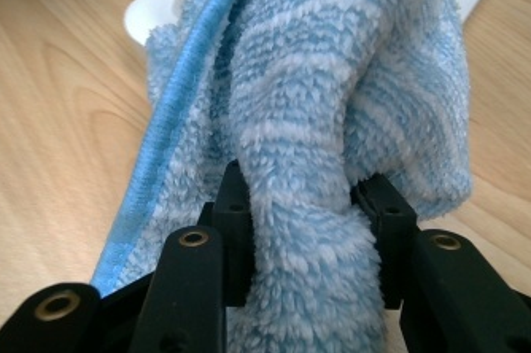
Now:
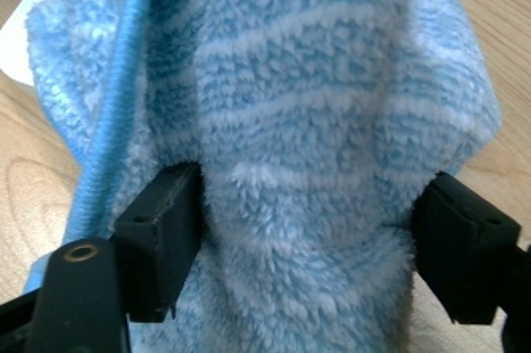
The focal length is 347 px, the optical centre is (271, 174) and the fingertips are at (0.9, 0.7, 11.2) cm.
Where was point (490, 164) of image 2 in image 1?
out of view
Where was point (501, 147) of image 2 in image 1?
out of view
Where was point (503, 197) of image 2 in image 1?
out of view
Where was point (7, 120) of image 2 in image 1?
[128, 125]
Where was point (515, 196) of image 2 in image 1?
out of view
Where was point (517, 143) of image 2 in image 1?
out of view
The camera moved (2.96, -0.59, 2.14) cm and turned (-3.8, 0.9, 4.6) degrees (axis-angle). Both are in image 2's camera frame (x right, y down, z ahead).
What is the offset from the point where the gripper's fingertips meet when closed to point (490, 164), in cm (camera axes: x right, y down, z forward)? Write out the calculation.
Match in image 1: out of view, so can't triangulate
Depth ≈ 12.4 cm
Right of the camera = (x - centre x) × depth / focal length = (490 - 271) × 12.4 / 347 = 7.8 cm
Down from the camera = (y - centre y) × depth / focal length = (164 - 174) × 12.4 / 347 = -0.4 cm
From the fingertips = (right, down, depth) - fingertips = (7.8, -0.4, 12.4) - (0.9, 0.7, 11.2) = (6.9, -1.1, 1.2) cm
Is that point where the fingertips would close? no
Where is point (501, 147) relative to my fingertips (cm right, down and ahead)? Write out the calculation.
Match in image 1: out of view, so can't triangulate
Depth ≈ 12.6 cm
Right of the camera = (x - centre x) × depth / focal length = (501 - 271) × 12.6 / 347 = 8.4 cm
Down from the camera = (y - centre y) × depth / focal length = (147 - 174) × 12.6 / 347 = -1.0 cm
From the fingertips = (right, down, depth) - fingertips = (8.4, -1.0, 12.6) - (0.9, 0.7, 11.2) = (7.5, -1.7, 1.4) cm
Is that point where the fingertips would close? no
